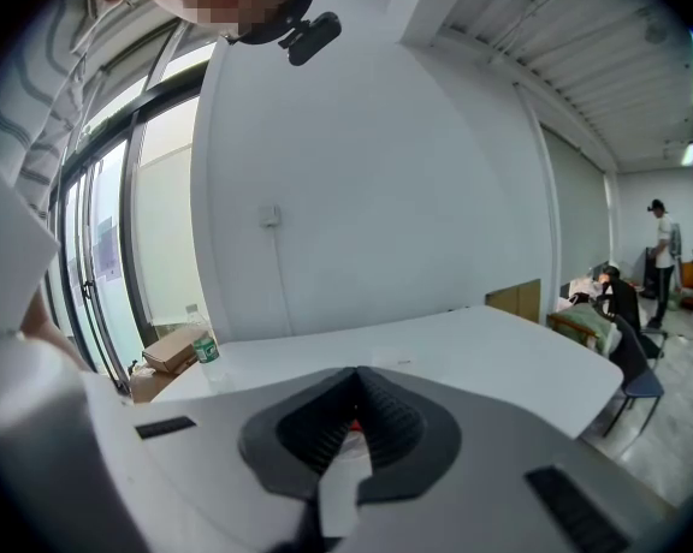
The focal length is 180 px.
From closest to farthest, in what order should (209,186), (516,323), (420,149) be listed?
(516,323) → (209,186) → (420,149)

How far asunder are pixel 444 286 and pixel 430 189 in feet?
1.592

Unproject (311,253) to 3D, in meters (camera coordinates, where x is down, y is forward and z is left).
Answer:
(-0.097, 0.748, 0.148)

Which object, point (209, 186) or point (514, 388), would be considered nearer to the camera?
point (514, 388)

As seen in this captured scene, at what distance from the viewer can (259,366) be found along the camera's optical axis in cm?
50.4

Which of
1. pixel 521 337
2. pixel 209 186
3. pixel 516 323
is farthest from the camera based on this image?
pixel 209 186

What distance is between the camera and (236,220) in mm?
694

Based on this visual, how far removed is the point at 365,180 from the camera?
0.723 meters

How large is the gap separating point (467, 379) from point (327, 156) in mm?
895

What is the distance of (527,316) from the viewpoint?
94.6 cm

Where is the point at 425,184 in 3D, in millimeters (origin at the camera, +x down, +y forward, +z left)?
(-435, 753, -366)

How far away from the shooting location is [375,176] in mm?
724

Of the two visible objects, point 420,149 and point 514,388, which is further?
point 420,149

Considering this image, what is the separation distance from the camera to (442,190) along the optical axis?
30.14 inches

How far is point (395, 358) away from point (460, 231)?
2.467ft

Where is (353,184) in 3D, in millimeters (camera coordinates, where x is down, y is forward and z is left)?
(-391, 721, -24)

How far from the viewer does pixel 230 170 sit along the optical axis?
2.150 feet

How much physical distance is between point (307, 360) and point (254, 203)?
25.15 inches

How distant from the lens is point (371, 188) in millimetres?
730

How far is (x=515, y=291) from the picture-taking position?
0.904 meters

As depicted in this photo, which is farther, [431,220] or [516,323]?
[431,220]

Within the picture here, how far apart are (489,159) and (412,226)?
0.700 m

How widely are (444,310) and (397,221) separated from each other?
0.516 m
